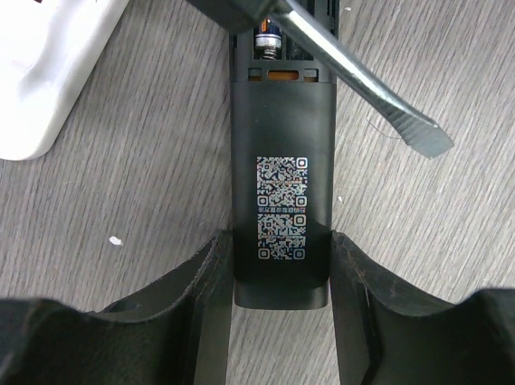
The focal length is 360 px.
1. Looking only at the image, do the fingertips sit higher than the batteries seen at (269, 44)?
no
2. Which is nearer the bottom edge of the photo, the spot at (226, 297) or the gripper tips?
the spot at (226, 297)
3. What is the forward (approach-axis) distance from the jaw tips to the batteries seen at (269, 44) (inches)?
1.5in
